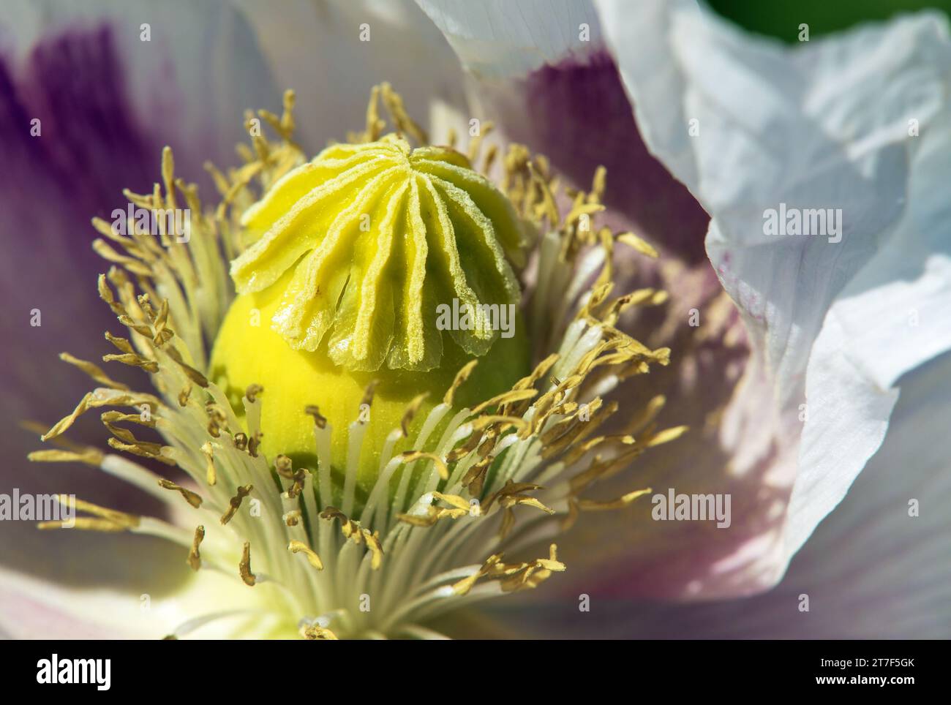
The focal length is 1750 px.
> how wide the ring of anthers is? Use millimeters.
~39 millimetres.
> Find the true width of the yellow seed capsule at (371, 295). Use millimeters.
~18 millimetres.
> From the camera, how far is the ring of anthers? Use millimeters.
~106 millimetres.
